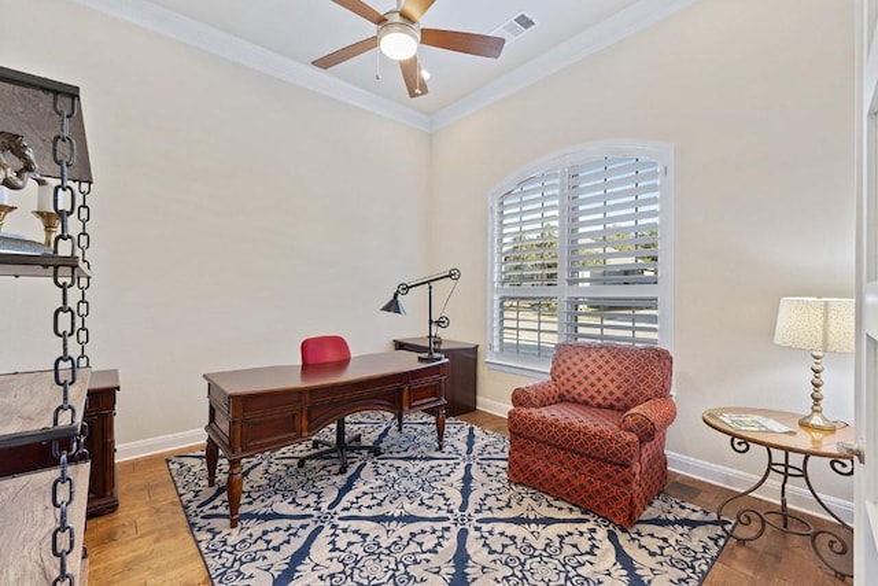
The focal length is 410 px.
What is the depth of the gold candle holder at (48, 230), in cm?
139.5
